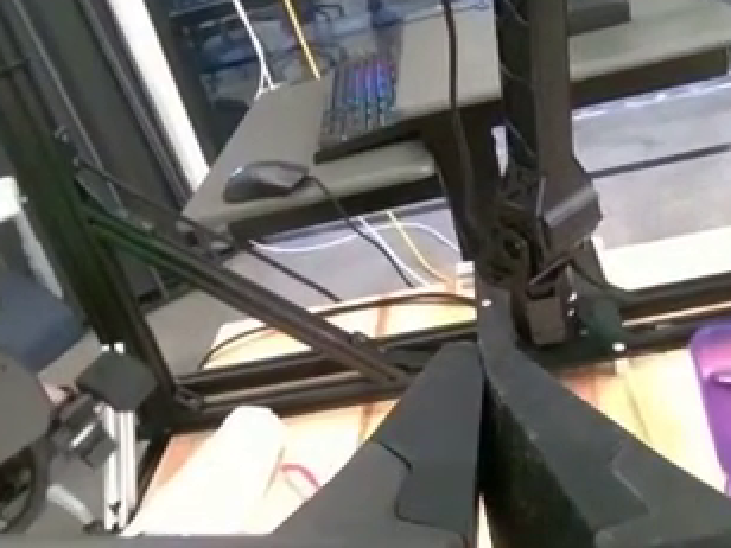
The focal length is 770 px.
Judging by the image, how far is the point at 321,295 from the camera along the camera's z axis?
867mm

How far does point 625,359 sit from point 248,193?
22.02 inches

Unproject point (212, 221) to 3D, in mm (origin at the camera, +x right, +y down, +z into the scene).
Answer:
(-196, -68, 1007)

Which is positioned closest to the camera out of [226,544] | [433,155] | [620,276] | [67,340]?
[226,544]

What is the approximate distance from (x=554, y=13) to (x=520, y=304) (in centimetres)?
24.1

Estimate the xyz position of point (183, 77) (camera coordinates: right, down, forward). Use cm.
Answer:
(-83.3, -91.1, 356.7)

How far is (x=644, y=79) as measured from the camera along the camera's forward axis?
915 millimetres

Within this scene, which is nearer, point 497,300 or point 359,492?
point 359,492

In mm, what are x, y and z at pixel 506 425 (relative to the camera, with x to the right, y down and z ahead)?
(15, 16, 82)

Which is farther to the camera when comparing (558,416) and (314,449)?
(314,449)

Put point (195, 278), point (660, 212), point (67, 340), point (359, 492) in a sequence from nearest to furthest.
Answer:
point (359, 492)
point (195, 278)
point (67, 340)
point (660, 212)

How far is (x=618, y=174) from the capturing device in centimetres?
284.0

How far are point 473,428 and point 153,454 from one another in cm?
67.0

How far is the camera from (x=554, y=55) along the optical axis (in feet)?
1.708

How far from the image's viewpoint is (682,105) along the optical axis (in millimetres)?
3243

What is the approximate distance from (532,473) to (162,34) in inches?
145.89

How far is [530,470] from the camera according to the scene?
0.074 metres

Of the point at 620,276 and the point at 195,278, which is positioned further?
the point at 620,276

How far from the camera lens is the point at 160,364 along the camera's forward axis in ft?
2.286

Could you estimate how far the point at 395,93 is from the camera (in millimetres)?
1086

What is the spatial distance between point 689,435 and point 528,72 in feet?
0.938

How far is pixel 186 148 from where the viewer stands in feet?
11.566

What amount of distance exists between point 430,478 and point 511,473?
18mm
